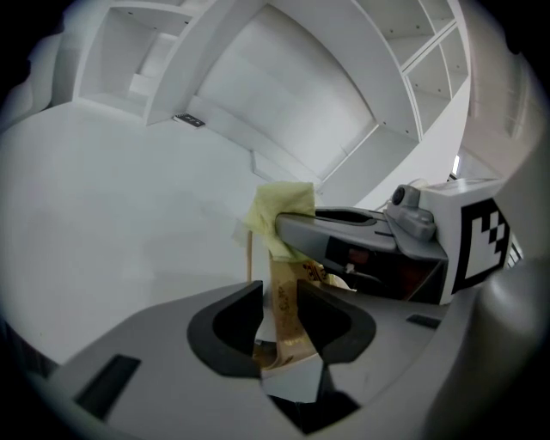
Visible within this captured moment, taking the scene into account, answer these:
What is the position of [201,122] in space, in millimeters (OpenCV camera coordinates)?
(-259, -332, 348)

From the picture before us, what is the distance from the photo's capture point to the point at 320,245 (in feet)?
0.302

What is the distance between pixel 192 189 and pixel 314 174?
589mm

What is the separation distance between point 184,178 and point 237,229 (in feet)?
0.387

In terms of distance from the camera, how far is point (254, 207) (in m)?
0.138

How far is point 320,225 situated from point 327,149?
2.017ft

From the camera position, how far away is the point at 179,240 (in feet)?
0.378

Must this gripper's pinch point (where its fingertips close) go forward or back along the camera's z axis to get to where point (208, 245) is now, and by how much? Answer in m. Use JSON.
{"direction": "forward", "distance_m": 0.025}

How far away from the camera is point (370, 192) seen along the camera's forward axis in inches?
17.83

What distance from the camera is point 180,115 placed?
0.913ft

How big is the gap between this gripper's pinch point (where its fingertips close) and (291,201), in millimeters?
71

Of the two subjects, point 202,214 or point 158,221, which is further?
point 202,214

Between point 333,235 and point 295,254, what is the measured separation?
0.057 metres

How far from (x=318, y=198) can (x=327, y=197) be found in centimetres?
4.9

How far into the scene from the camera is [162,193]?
13.1 cm

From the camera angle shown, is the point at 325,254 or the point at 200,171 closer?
the point at 325,254

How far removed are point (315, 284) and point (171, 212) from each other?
16.6cm

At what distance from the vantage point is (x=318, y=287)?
83mm

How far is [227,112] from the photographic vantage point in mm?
364

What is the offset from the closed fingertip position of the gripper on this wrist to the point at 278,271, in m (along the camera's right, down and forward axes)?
(-0.007, -0.002, 0.011)

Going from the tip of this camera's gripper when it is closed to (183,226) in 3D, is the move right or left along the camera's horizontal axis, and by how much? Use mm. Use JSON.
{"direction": "left", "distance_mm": 113}

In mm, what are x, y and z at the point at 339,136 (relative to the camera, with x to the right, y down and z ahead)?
(292, -390, 517)

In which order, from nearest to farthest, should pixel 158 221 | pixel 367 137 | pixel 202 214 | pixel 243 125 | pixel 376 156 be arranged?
pixel 158 221 < pixel 202 214 < pixel 243 125 < pixel 376 156 < pixel 367 137

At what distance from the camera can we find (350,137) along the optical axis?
0.527m

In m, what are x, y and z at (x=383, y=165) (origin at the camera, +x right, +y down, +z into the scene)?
(0.439, -0.221, 0.424)

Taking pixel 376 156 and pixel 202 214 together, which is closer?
pixel 202 214

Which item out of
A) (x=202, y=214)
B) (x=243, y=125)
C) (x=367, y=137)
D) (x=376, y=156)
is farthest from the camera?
(x=367, y=137)
